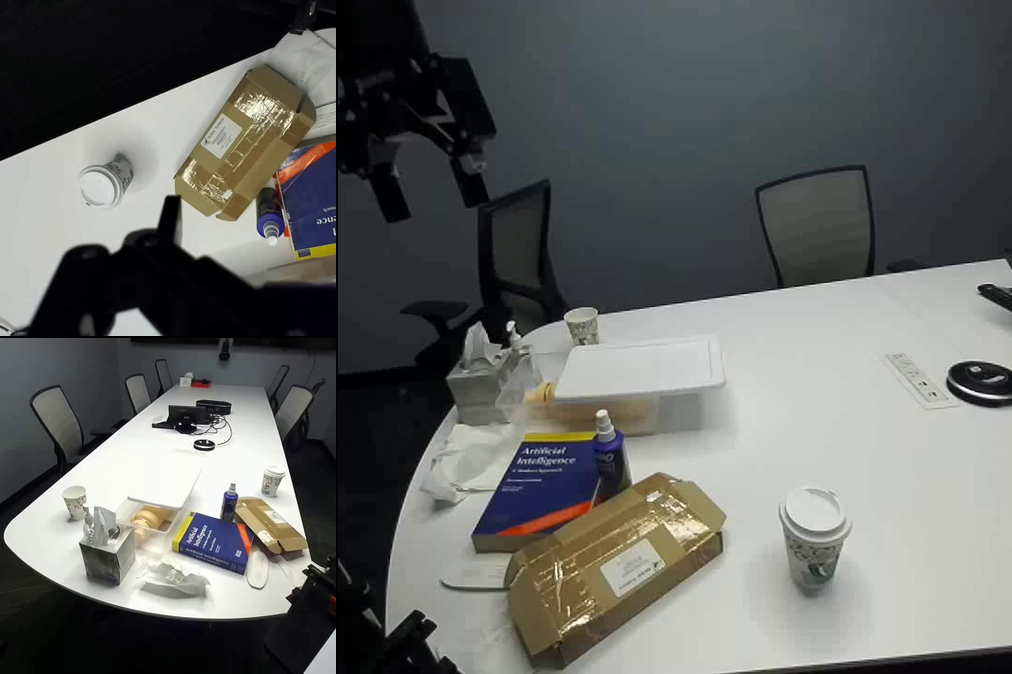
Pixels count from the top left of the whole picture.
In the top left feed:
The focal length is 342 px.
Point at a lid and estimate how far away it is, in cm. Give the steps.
Position in the image: (98, 187)
Edge pixels: (81, 192), (115, 185)
Size in pixels = √((115 - 81)² + (192 - 185)²) = 35 px
True size ≈ 7.0 cm
Distance = focal length · true size / size in pixels = 342 · 7.0 / 35 = 68.4 cm
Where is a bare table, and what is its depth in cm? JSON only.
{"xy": [24, 223], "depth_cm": 84.0}
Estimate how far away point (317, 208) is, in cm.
70.8
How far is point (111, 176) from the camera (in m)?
0.648
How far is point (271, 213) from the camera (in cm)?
62.4
